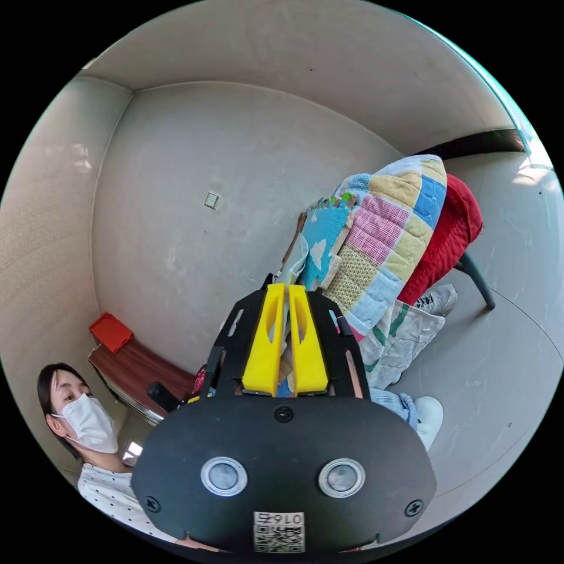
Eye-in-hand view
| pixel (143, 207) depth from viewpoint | 1318mm. |
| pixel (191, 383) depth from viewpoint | 2012mm. |
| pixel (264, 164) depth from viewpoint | 1224mm. |
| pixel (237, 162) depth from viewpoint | 1211mm. |
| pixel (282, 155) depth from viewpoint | 1191mm. |
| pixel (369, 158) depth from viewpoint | 1176mm. |
